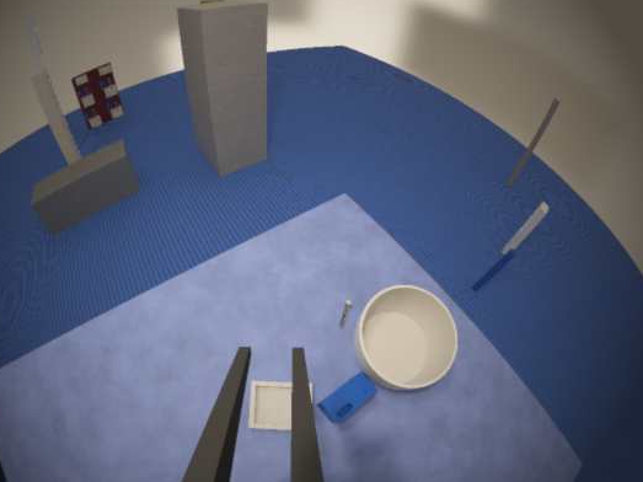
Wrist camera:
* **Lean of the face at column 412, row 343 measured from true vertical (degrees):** 90 degrees
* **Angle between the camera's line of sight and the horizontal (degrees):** 53 degrees
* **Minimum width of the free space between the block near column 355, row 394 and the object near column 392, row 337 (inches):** 0.3 in
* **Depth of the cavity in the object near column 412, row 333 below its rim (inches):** 3.4 in
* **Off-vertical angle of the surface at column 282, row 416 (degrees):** 90 degrees
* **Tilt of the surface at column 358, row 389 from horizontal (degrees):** 1 degree
